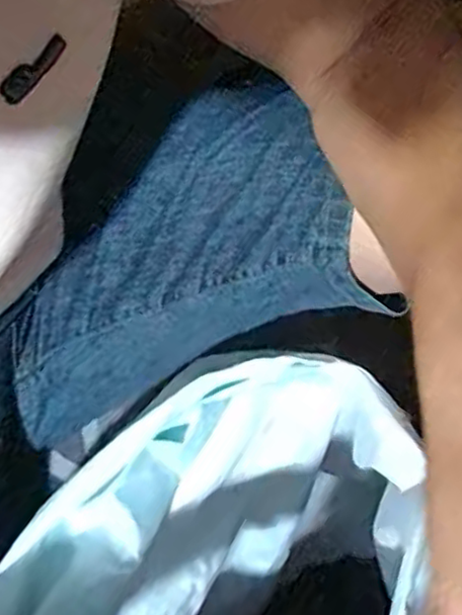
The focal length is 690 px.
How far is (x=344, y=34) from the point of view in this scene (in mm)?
350

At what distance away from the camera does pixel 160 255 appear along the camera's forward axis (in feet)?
1.516

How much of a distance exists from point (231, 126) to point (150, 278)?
0.112 m

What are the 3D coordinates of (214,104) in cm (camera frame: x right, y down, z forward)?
(-0.9, -13.4, 45.1)

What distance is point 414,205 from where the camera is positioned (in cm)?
28.9

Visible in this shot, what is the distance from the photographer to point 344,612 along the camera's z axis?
29.03 inches

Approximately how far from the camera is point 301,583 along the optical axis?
75.0 centimetres

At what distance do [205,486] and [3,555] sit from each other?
137 mm

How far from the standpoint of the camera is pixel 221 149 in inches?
17.16

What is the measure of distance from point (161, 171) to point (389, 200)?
19.2 cm

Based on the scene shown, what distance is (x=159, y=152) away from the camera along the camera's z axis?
45.4cm

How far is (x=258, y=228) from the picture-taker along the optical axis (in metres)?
0.427

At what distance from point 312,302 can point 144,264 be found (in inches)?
4.43

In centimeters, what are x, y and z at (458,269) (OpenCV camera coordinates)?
(9.0, -1.5, 26.3)

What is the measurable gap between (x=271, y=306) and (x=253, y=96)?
0.449 feet

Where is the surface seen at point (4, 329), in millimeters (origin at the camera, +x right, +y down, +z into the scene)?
(-140, 11, 478)

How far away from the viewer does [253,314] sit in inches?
17.82

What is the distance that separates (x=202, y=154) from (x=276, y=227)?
2.70 inches
